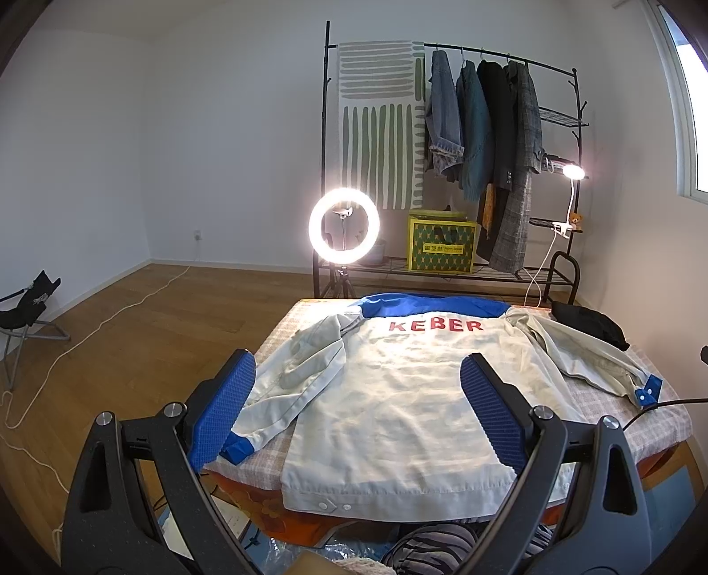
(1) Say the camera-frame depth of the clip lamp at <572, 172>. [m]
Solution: 0.852m
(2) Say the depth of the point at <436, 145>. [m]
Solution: 0.948m
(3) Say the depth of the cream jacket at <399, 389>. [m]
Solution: 0.500m
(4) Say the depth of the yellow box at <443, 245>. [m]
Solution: 1.274m
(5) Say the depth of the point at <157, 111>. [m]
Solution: 1.670m
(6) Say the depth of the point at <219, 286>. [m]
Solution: 1.758m
